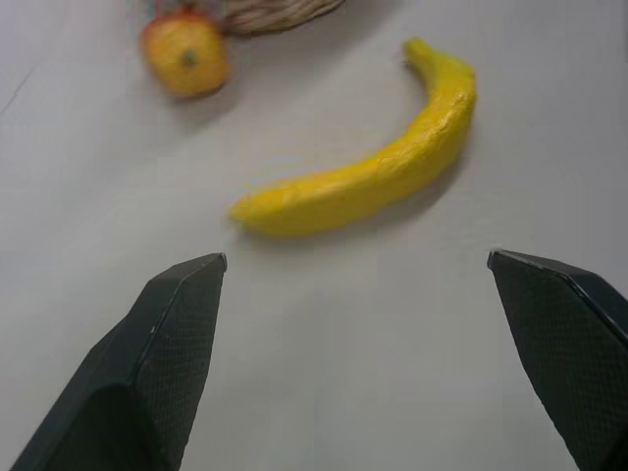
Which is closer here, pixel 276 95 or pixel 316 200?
pixel 316 200

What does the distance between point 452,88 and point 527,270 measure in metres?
0.136

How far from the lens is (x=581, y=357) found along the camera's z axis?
0.067 meters

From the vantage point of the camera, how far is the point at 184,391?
2.81 inches

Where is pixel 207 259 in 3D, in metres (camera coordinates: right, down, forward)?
(-0.026, 0.005, 0.093)

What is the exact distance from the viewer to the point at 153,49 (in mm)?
235

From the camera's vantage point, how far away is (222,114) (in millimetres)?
256

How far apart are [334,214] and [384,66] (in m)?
0.125

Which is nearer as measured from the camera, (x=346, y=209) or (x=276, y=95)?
(x=346, y=209)

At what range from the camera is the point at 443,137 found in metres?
0.180

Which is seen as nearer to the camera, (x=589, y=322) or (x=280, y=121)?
(x=589, y=322)

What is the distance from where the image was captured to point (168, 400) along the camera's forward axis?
0.065 metres

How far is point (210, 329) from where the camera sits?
0.089 metres

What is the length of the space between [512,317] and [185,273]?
7.6 centimetres

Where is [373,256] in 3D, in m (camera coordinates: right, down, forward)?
(0.030, 0.009, 0.193)

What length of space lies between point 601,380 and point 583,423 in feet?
0.034

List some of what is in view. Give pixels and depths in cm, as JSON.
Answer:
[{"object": "banana", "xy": [373, 177], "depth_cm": 17.2}]

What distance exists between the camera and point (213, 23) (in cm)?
24.5
